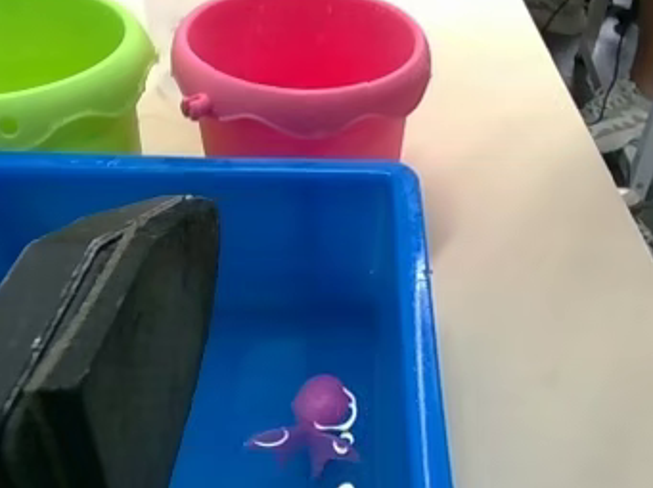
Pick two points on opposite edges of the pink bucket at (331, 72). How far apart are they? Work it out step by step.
True size ≈ 10.7 cm
Edges: (173, 69), (429, 75)
Size in the image = √((429 − 173)² + (75 − 69)²) = 256 px
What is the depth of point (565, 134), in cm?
45.7
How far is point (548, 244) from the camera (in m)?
0.382
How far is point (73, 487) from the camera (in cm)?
6.1
